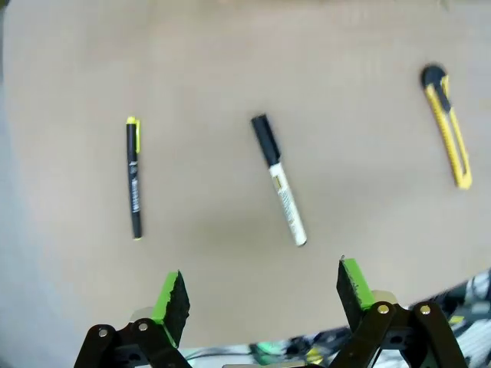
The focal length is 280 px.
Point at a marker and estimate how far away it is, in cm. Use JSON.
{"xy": [263, 130], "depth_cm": 26.0}
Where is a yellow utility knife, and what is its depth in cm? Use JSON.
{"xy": [433, 76], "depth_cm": 23.3}
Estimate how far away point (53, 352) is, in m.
0.363
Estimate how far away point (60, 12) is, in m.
0.258
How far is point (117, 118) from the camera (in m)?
0.279
